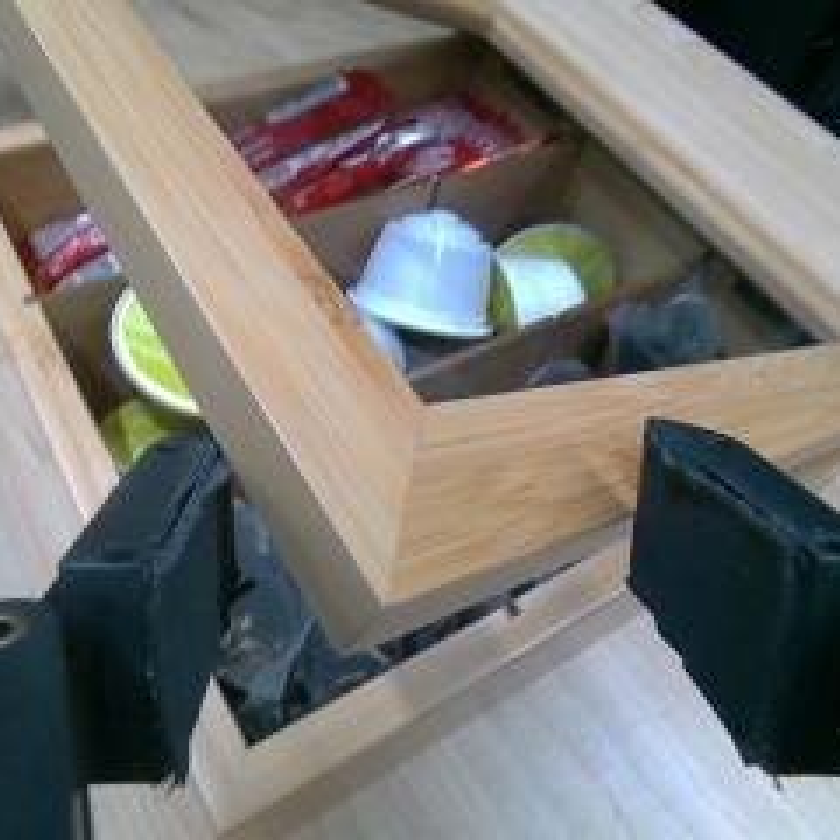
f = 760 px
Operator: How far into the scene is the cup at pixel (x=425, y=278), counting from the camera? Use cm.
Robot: About 24.7 centimetres.
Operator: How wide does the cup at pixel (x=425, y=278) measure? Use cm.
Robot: About 4.1 centimetres.
